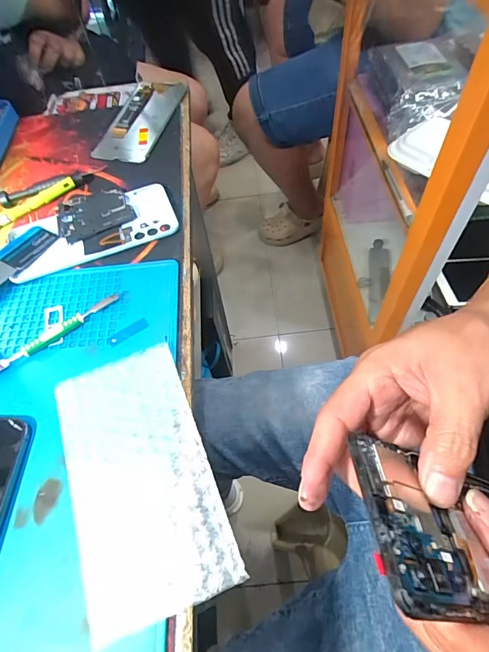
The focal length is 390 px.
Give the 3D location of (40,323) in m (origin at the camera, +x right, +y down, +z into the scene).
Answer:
(-0.178, -0.002, 0.341)

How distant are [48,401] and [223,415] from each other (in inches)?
8.14

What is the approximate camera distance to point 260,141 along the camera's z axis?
943 mm

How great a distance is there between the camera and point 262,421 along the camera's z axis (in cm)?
44.5

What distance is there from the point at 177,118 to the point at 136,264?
224 millimetres

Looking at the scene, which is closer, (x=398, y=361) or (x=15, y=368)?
(x=398, y=361)

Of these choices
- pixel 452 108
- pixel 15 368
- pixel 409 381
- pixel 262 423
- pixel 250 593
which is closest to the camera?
pixel 409 381

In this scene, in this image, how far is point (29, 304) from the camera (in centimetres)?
35.2

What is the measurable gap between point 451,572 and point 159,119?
50.7 centimetres

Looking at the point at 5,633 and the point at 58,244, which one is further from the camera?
the point at 58,244

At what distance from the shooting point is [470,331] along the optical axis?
0.685 ft

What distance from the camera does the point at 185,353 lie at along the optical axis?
1.060ft

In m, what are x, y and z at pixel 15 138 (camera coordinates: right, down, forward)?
(-0.282, -0.231, 0.482)

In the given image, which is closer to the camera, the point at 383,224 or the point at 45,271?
the point at 45,271

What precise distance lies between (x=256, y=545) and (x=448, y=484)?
832 millimetres

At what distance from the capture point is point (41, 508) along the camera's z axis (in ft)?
0.867

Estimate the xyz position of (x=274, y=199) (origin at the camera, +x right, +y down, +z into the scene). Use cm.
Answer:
(11.2, -46.4, 143.3)

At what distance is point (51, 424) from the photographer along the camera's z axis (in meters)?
0.290

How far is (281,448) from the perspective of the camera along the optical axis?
443mm

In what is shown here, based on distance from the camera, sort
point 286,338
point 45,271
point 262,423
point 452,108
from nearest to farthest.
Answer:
point 45,271 → point 262,423 → point 452,108 → point 286,338

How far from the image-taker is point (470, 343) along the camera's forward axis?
0.668 ft

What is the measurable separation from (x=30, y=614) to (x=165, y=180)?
0.378 meters

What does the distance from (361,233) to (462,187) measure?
47.6cm
